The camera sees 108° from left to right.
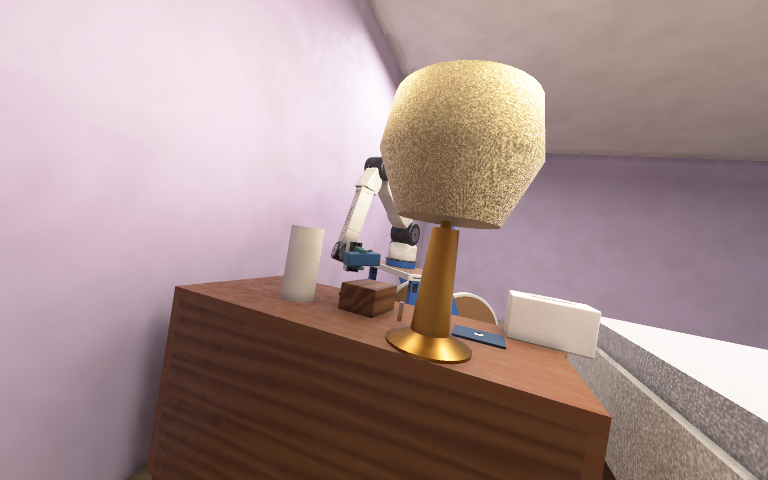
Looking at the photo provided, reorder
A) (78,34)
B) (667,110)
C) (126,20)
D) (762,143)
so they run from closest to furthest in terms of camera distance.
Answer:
(78,34)
(126,20)
(667,110)
(762,143)

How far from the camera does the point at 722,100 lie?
2.508 m

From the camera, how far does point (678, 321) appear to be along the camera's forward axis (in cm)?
369.4

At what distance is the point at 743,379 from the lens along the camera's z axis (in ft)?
2.349

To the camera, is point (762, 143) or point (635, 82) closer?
point (635, 82)

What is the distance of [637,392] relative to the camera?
32.23 inches

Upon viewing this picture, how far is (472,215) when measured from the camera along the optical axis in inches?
23.42

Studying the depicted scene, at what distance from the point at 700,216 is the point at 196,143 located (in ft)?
17.957

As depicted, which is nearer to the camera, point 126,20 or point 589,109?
point 126,20

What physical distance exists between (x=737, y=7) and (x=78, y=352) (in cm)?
353.8

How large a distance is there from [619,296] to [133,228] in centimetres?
512.7

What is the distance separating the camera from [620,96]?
8.779 ft

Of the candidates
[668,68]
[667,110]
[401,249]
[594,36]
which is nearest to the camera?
[401,249]

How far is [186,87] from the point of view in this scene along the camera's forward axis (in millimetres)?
988

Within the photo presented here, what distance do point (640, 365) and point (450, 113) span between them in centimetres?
98.0

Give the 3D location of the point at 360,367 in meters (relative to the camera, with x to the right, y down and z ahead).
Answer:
(-0.056, 0.301, 0.669)

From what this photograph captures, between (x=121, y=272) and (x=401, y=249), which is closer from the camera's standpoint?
(x=121, y=272)

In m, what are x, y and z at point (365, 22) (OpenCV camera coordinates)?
(-0.133, -1.569, 2.041)

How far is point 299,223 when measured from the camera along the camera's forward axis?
167.8cm

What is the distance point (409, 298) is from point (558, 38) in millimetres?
2279

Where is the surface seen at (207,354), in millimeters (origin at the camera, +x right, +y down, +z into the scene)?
(-522, 338, 836)

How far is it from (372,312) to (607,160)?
473.0 cm

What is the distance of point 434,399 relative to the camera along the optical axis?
0.607m
